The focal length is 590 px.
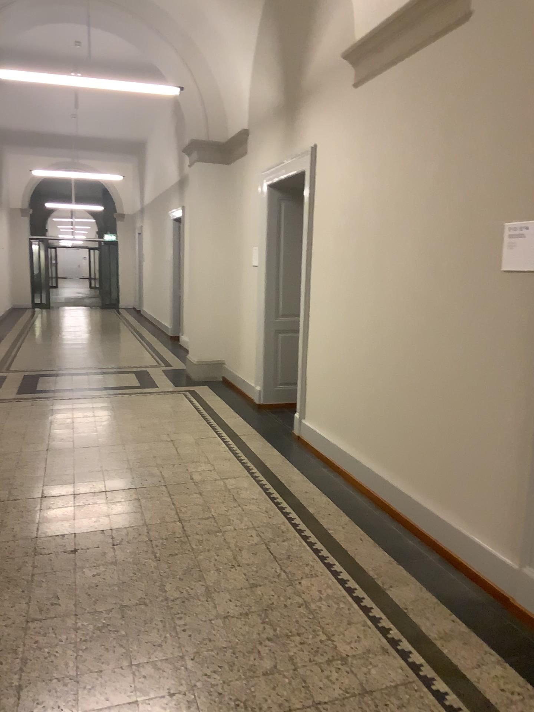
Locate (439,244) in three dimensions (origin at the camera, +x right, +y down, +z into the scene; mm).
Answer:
(956, -570, 3246)

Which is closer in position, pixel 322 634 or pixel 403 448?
pixel 322 634

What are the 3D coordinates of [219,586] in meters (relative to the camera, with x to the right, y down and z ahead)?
(-0.22, 1.14, 2.81)

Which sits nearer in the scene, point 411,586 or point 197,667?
point 197,667

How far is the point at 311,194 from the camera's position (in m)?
4.95

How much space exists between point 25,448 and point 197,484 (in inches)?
62.1

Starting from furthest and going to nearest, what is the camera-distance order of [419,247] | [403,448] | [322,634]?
[403,448] → [419,247] → [322,634]

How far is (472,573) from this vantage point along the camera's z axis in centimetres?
292

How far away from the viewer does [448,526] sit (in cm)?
316

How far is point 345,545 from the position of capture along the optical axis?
325 centimetres

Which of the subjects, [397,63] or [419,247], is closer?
[419,247]

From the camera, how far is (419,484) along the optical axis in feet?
11.4

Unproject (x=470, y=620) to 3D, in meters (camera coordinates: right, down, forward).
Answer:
(0.90, 1.20, 2.59)

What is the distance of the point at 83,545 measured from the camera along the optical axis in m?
3.16

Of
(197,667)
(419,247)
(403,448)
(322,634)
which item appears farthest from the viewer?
(403,448)

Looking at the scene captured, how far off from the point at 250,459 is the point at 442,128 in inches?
109

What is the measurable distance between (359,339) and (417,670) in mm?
2345

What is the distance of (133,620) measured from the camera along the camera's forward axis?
8.30 ft

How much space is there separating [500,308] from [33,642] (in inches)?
98.1

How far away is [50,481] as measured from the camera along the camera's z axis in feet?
13.3

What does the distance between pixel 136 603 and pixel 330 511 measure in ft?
4.76

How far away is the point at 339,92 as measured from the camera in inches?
177

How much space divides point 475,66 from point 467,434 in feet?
6.07
